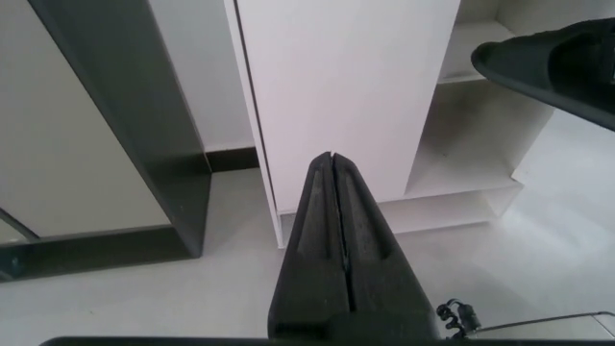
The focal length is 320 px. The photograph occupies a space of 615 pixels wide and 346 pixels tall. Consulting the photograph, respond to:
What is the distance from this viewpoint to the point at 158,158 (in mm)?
531

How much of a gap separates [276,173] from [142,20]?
33.8 centimetres

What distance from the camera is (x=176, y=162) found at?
0.612 m

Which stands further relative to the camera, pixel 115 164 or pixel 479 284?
pixel 479 284

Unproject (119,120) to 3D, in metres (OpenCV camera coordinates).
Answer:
(-0.252, -0.076, 0.421)

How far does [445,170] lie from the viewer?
63.9 cm

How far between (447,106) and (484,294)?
1.395ft

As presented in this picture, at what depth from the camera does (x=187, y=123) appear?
707 mm

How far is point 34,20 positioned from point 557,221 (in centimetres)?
97.5

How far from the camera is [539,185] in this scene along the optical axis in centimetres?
58.6

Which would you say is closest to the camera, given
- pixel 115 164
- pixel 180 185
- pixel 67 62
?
pixel 67 62

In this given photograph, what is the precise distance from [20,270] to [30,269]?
0.016 m

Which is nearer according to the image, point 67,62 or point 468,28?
point 67,62

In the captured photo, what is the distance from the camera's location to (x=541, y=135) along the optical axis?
53.1 cm

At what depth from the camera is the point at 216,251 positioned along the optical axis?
0.700 meters

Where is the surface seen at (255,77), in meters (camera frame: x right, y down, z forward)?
(-0.064, -0.124, 0.391)

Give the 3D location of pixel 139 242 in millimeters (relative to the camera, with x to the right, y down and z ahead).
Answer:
(-353, 139, 663)

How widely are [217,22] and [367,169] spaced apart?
382 millimetres

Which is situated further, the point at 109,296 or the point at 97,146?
the point at 109,296

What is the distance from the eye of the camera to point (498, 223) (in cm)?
72.2

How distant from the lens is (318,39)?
0.364 m

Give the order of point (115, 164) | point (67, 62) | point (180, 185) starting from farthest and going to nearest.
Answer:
point (180, 185)
point (115, 164)
point (67, 62)

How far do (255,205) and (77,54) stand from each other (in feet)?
1.615
